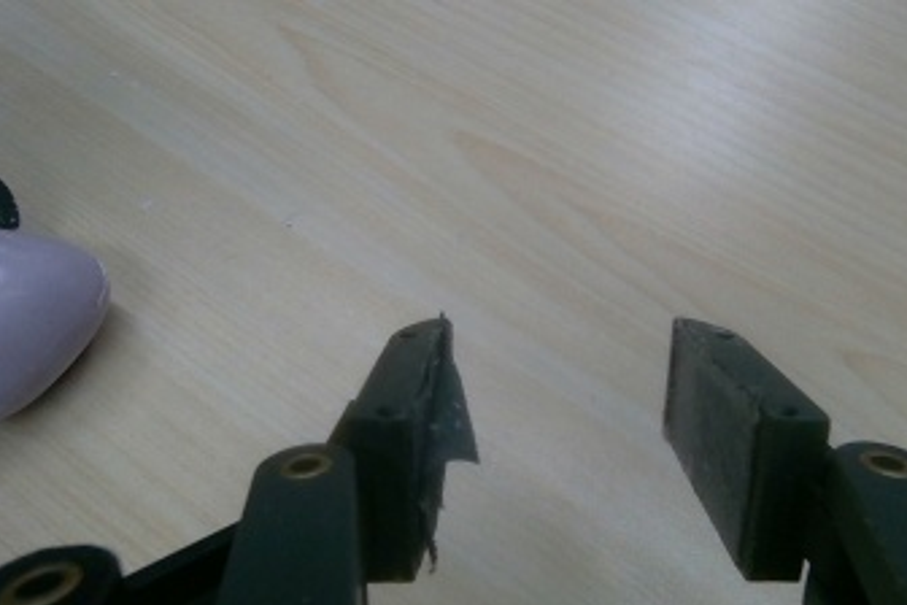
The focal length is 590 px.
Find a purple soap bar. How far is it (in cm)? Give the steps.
Position in the image: (20, 284)
Edges: (21, 233), (21, 406)
Size in the image = 406 - 233 = 173 px
Actual size ~ 4.2 cm
Distance from the camera = focal length * actual size / size in the image = 590 * 4.2 / 173 = 14.3 cm
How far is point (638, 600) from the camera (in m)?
0.147
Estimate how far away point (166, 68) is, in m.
0.210
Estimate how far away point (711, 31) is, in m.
0.255
